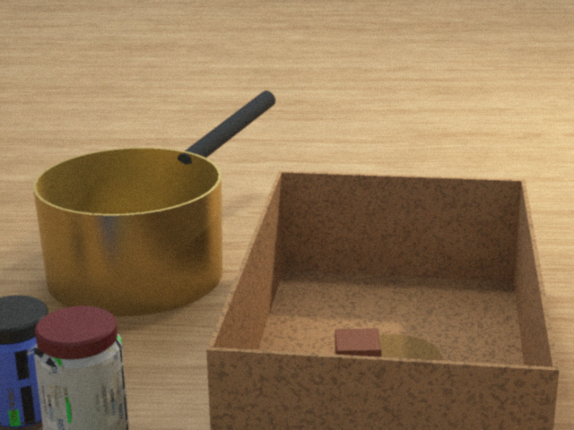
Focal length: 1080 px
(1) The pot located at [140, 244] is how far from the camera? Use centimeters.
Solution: Estimated at 108.4 cm.
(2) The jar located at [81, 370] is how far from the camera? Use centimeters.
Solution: Estimated at 83.0 cm.
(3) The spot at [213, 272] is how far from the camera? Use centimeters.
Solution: Estimated at 116.3 cm.
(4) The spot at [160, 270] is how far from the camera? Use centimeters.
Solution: Estimated at 110.4 cm.
